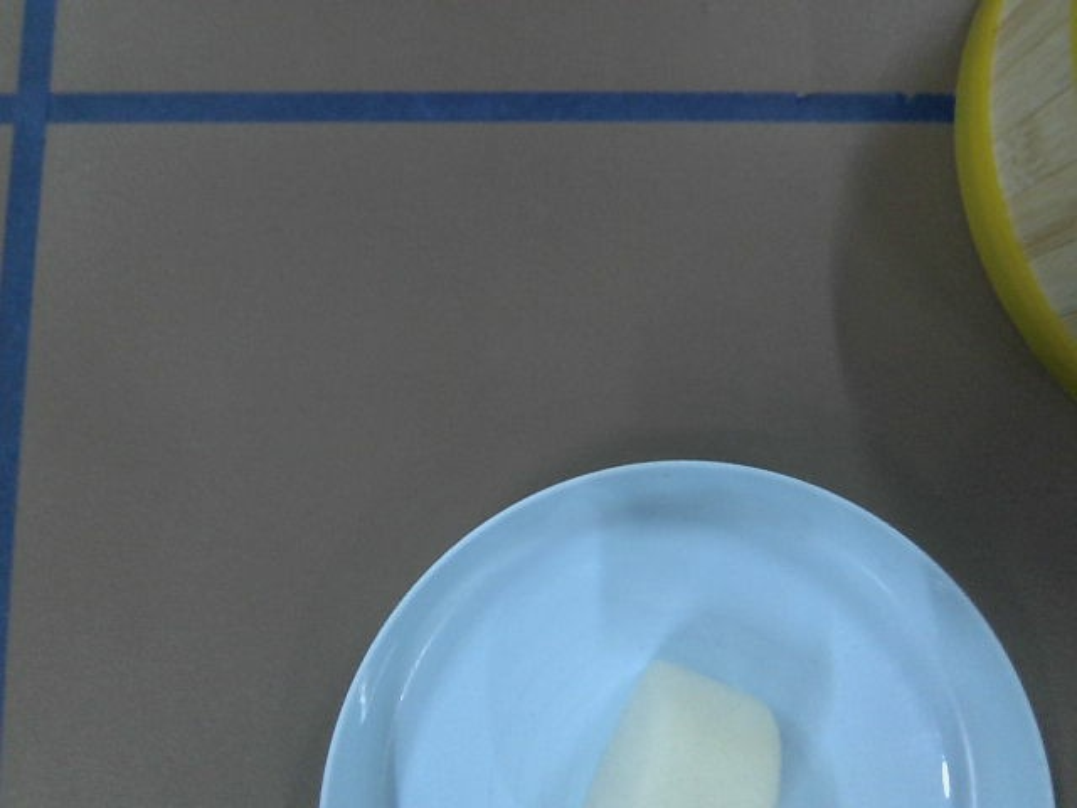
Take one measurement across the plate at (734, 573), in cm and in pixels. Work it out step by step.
True size ≈ 15.5 cm
Edges: (379, 634), (992, 634)
Size in the image = 992 - 379 = 613 px
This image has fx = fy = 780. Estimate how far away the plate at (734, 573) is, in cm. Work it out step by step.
Distance = focal length · true size / size in the image = 780 · 15.5 / 613 = 19.7 cm
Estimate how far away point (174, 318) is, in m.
0.229
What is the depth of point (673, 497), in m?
0.212
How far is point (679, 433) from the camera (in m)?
0.226
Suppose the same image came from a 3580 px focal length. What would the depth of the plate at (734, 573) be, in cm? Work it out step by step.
Distance = focal length · true size / size in the image = 3580 · 15.5 / 613 = 90.5 cm
